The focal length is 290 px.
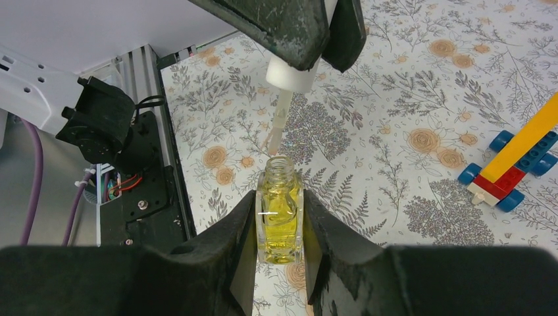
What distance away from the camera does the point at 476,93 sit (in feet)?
1.33

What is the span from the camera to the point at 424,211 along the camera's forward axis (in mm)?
342

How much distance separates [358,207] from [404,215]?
5.5 centimetres

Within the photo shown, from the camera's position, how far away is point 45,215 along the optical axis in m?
0.45

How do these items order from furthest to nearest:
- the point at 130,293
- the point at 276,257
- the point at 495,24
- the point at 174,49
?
the point at 174,49 > the point at 495,24 > the point at 276,257 > the point at 130,293

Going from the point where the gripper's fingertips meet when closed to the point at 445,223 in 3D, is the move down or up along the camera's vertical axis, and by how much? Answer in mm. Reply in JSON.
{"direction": "down", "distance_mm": 55}

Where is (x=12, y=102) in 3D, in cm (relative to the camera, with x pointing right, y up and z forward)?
(-28.0, 6.1, 29.2)

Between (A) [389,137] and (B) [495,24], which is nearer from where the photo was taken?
(A) [389,137]

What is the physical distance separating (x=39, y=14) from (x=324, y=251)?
27.35 inches

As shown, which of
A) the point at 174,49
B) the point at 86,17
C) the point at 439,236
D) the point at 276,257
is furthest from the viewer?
the point at 174,49

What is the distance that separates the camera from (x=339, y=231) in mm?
89

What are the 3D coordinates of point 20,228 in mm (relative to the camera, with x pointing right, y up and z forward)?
(-421, -108, 453)

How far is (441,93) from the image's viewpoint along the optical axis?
415 millimetres

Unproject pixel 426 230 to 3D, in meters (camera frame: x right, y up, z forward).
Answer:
(0.170, -0.081, 0.331)

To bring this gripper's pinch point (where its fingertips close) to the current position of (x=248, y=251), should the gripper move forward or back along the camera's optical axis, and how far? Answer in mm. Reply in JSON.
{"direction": "back", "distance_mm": 51}

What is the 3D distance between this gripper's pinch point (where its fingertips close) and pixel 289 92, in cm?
6.7

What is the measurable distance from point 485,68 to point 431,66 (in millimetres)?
75

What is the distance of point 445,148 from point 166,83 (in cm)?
49.2

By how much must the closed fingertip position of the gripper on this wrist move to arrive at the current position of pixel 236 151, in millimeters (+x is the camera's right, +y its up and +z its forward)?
(-69, 33, 290)

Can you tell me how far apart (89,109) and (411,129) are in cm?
41.6

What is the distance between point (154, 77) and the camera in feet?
1.85

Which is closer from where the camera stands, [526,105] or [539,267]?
[539,267]

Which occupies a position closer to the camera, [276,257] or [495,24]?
[276,257]

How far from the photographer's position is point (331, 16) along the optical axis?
0.275ft

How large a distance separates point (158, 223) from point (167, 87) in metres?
0.27

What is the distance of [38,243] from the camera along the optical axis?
0.43 metres

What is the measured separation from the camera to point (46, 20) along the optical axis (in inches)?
20.66
